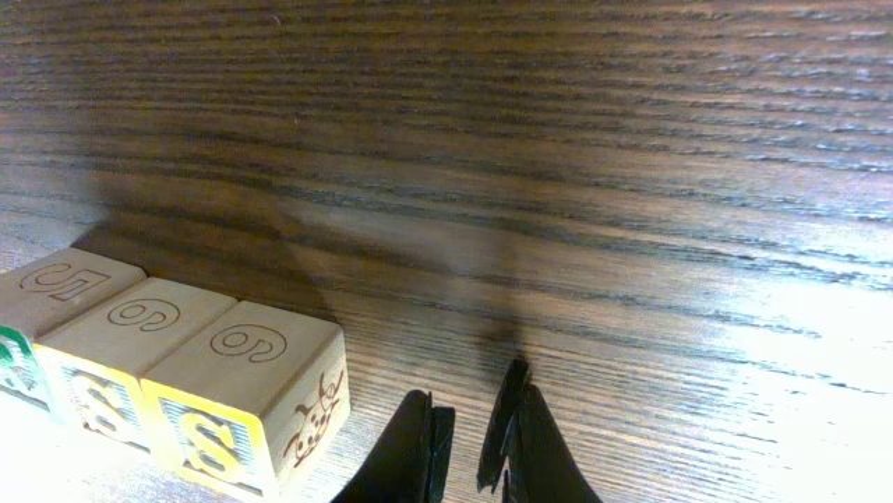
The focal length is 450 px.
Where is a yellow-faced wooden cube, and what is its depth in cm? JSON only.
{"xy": [246, 391], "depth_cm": 9.0}
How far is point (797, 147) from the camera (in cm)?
6.6
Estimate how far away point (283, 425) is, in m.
0.092
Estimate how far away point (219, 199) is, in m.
0.107
